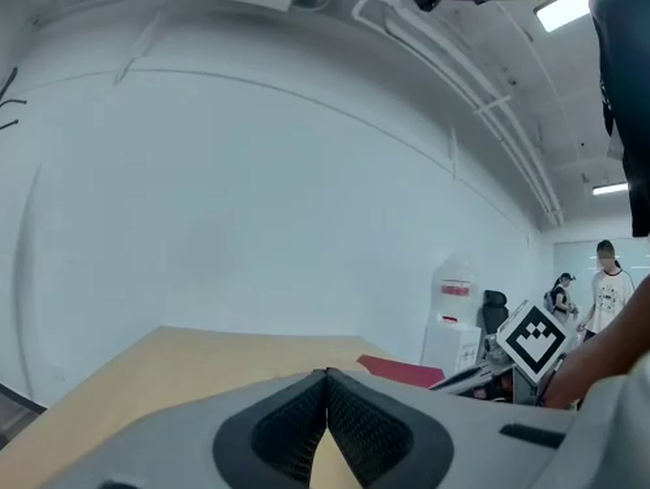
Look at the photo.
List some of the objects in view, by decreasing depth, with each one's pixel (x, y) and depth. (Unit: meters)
black office chair: [495, 311], 1.516 m
red folder: [423, 377], 0.481 m

